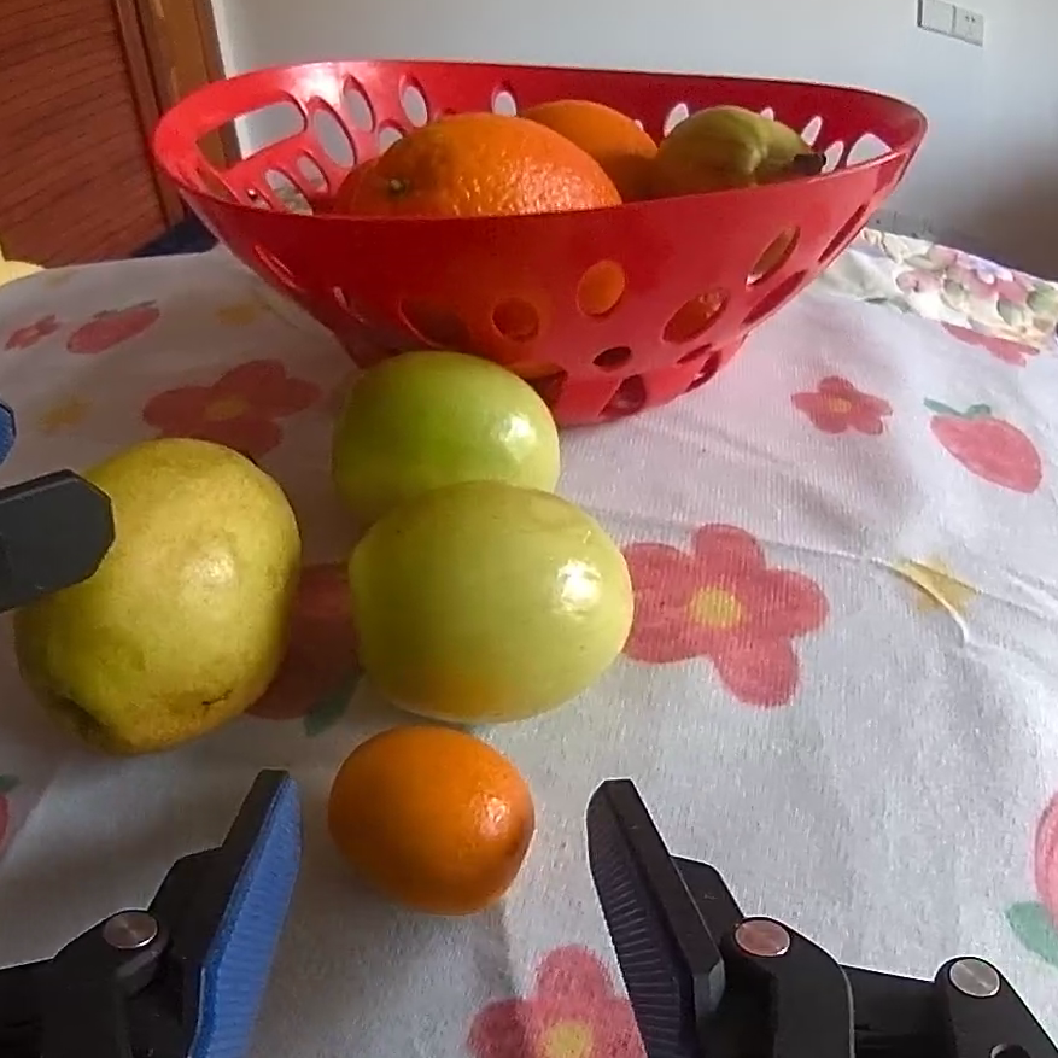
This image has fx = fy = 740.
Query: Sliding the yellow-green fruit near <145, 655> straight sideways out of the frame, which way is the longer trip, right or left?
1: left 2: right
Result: 2
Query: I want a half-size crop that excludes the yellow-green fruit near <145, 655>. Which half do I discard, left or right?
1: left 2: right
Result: 1
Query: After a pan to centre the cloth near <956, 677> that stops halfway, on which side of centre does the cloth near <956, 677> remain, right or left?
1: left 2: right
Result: 2
